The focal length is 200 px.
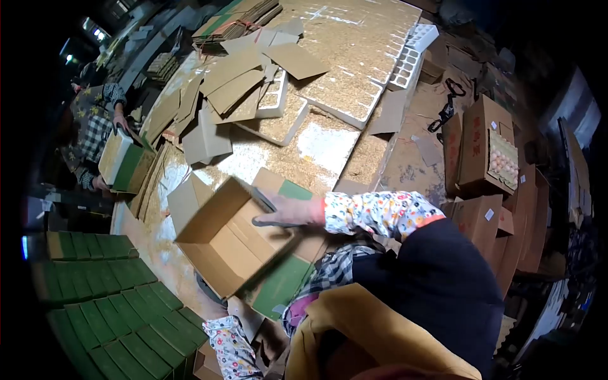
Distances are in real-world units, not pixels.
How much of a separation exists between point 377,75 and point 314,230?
1.987 feet

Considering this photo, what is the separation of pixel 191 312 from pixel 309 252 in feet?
2.11

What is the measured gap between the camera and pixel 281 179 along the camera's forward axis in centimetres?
55.6

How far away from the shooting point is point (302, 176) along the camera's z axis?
2.139 feet

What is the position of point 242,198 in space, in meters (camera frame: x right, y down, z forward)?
(-0.219, 0.015, 0.537)

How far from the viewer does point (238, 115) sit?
53.2 cm

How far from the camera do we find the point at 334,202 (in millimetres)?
350

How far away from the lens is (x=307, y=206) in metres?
0.36

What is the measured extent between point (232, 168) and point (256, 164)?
0.10 metres

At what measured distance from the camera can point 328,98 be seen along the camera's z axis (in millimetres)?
616

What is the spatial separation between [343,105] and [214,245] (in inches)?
24.37

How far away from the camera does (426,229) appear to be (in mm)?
240

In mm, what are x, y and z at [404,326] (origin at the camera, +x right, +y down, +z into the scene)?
(76, 117, 128)

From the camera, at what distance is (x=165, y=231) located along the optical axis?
654 millimetres

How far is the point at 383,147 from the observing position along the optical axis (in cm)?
78.0

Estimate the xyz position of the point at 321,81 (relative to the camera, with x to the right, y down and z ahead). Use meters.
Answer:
(0.012, -0.406, 0.628)

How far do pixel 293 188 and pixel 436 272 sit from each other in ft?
1.50

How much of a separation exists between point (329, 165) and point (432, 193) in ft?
3.62

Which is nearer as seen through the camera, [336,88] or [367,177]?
[336,88]

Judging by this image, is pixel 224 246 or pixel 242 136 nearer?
pixel 224 246
